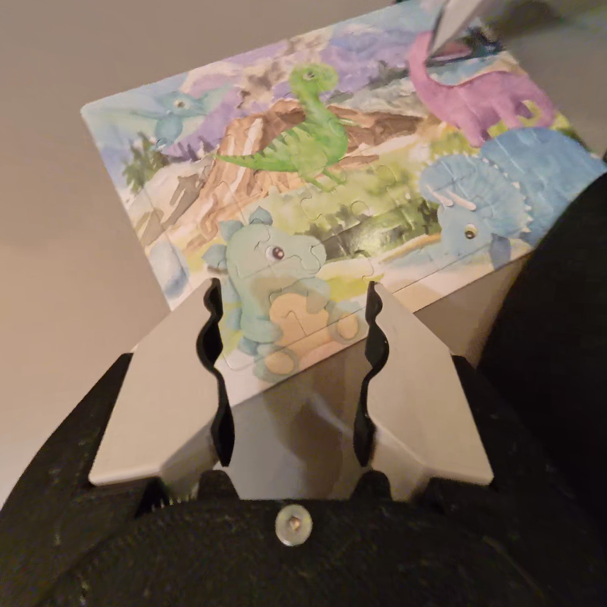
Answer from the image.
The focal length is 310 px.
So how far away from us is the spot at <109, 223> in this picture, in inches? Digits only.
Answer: 7.1
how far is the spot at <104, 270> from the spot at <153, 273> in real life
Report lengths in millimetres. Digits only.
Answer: 27
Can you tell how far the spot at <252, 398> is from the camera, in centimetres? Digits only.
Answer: 15.9
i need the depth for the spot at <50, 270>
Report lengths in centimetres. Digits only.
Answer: 17.0
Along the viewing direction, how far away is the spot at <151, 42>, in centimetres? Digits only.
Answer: 22.2
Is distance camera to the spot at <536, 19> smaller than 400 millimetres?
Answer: Yes.
